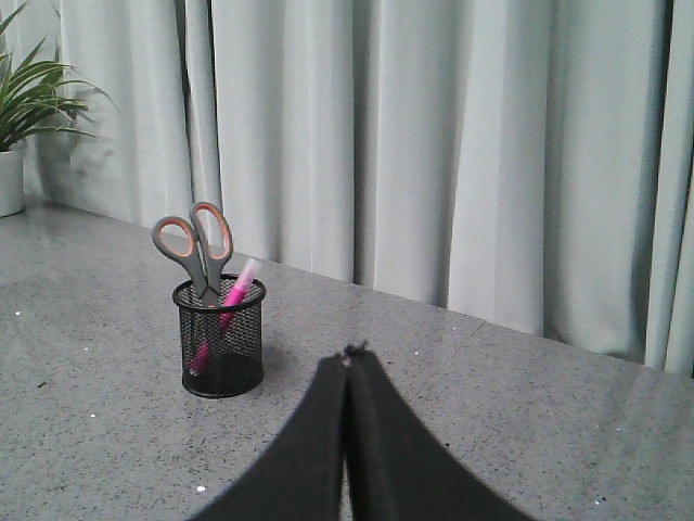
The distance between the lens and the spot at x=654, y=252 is 61.2 centimeters.
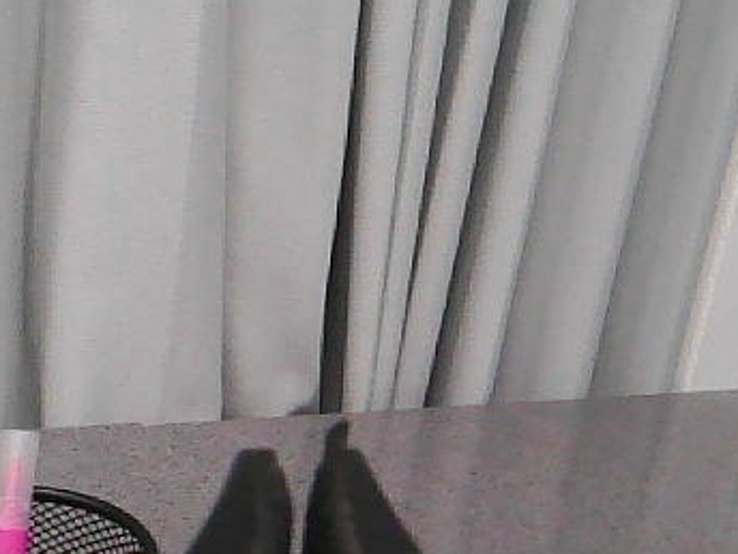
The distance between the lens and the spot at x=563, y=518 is 71.0 centimeters.
